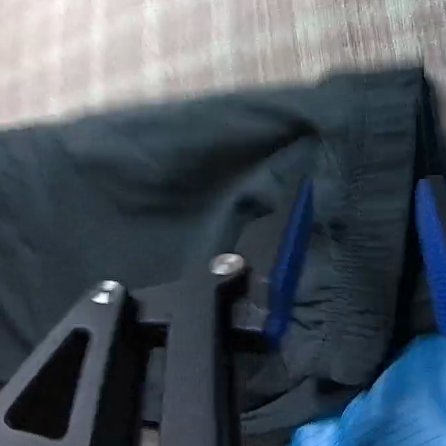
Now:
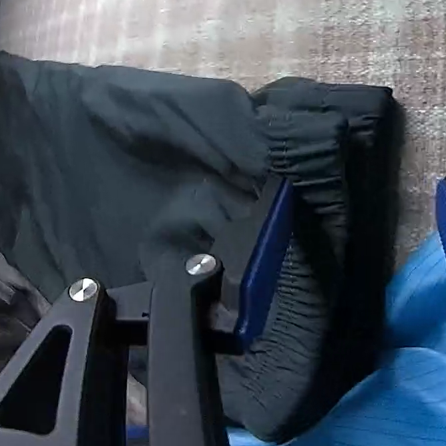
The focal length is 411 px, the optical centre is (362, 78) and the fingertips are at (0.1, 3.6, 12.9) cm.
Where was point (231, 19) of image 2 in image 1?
[244, 36]
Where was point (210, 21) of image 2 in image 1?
[219, 42]
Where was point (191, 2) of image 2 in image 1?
[189, 30]
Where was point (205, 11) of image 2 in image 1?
[210, 34]
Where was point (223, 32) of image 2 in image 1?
[237, 49]
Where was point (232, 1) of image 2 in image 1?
[241, 20]
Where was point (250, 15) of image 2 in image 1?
[266, 30]
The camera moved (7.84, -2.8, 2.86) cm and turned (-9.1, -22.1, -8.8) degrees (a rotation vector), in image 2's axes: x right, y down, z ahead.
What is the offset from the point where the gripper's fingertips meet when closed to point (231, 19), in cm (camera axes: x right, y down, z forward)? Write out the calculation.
Match in image 1: (244, 36)
Lens distortion: small
Without the rotation = (244, 36) rotated by (9.1, 22.1, 8.8) degrees = (417, -35)
Parallax in x = 417 - 231 = 186 px
Pixels from centre = 417 - 362 = 55 px
Depth = (focal length * move right - pixels from centre * move ahead) / parallax = (411 * 7.84 - 55 * 2.86) / 186 = (3222.24 - 157.3) / 186 = 3064.94 / 186 = 16.5 cm
Right of the camera: about -5.5 cm
Down from the camera: about -2.5 cm
From the fingertips = (right, down, depth) - fingertips = (-5.5, -2.5, 16.5) - (0.1, 3.6, 12.9) = (-5.6, -6.1, 3.6) cm
Between the fingers? no
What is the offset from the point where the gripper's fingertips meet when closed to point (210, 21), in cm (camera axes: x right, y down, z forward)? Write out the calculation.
Match in image 1: (219, 42)
Lens distortion: large, but it has little effect on this depth
Without the rotation = (219, 42) rotated by (9.1, 22.1, 8.8) degrees = (393, -31)
Parallax in x = 393 - 210 = 183 px
Pixels from centre = 393 - 362 = 31 px
Depth = (focal length * move right - pixels from centre * move ahead) / parallax = (411 * 7.84 - 31 * 2.86) / 183 = (3222.24 - 88.66) / 183 = 3133.58 / 183 = 17.1 cm
Right of the camera: about -6.7 cm
Down from the camera: about -2.5 cm
From the fingertips = (right, down, depth) - fingertips = (-6.7, -2.5, 17.1) - (0.1, 3.6, 12.9) = (-6.8, -6.1, 4.2) cm
Between the fingers? no
